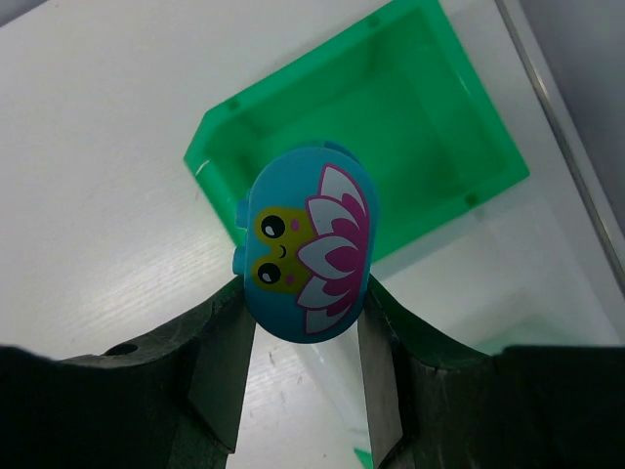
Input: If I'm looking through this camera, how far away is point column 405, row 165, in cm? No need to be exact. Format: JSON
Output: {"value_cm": 29}
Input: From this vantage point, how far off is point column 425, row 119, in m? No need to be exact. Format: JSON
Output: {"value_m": 0.28}
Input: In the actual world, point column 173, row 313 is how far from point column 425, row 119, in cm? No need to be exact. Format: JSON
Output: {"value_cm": 25}
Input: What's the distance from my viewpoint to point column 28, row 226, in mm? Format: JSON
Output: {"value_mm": 308}
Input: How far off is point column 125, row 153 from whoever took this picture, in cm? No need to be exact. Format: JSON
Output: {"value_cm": 30}
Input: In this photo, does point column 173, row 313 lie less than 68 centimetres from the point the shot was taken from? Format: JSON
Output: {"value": true}
